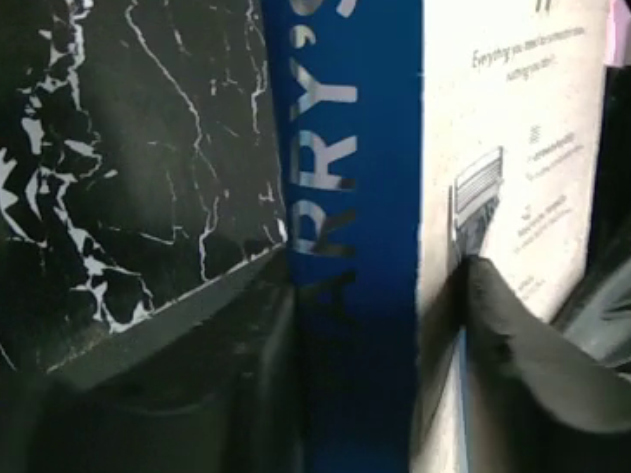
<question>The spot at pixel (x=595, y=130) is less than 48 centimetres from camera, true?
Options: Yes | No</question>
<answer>Yes</answer>
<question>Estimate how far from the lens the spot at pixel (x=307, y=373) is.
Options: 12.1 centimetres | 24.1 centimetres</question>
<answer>12.1 centimetres</answer>
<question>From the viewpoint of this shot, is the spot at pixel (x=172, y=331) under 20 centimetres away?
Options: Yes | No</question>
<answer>No</answer>
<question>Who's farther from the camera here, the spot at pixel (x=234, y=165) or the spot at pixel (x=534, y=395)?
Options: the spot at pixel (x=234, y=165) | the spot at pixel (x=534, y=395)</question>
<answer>the spot at pixel (x=234, y=165)</answer>
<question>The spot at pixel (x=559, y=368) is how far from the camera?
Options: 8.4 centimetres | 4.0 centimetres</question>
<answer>8.4 centimetres</answer>
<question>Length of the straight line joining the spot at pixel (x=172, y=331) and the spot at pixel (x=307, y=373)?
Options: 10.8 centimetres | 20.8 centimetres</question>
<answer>20.8 centimetres</answer>
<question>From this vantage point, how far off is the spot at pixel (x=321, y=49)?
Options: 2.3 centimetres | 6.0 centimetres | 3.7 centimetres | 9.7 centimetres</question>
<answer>9.7 centimetres</answer>
